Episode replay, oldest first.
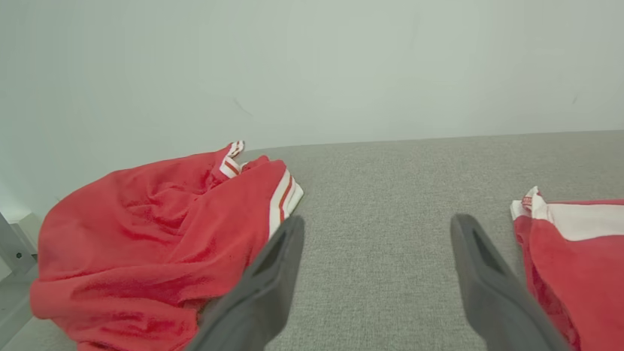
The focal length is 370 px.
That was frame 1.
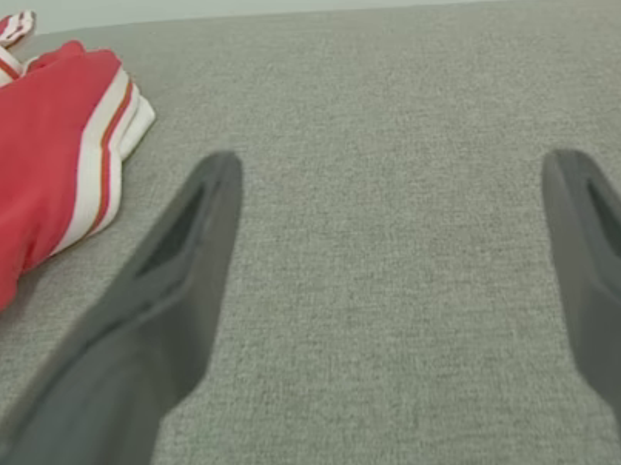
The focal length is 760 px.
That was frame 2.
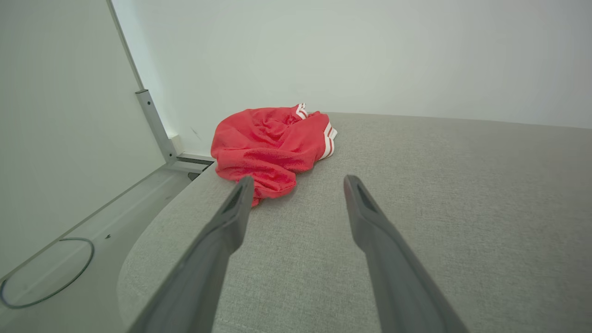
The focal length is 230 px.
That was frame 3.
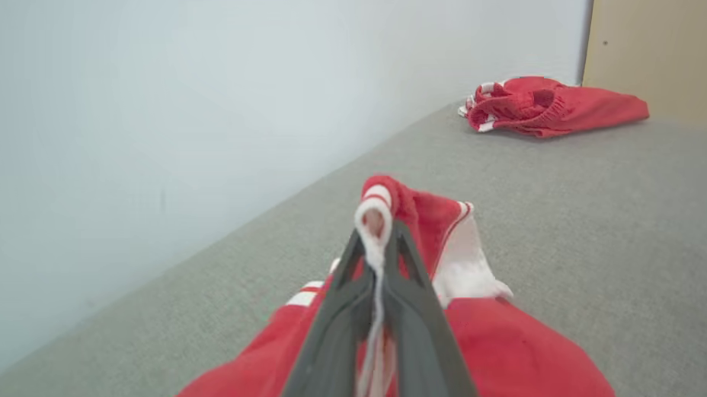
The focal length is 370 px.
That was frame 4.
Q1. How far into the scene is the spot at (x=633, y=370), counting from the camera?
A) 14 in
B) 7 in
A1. B

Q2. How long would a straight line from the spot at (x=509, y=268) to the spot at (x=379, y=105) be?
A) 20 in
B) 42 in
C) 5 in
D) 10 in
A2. A

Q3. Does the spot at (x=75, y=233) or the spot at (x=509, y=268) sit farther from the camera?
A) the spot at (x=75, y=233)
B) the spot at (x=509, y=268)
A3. A

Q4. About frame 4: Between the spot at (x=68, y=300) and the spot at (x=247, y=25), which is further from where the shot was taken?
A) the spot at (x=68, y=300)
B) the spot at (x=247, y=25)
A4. B

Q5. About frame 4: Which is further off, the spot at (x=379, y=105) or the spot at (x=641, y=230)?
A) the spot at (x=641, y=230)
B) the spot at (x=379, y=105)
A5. B

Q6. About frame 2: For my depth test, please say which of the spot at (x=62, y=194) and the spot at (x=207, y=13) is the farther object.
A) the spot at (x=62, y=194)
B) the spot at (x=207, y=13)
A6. B

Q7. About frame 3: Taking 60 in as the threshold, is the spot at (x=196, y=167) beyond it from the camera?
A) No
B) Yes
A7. A

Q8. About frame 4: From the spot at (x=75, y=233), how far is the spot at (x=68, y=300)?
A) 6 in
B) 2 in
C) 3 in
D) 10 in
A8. C

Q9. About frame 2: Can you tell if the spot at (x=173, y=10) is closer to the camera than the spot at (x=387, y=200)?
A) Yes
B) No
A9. B

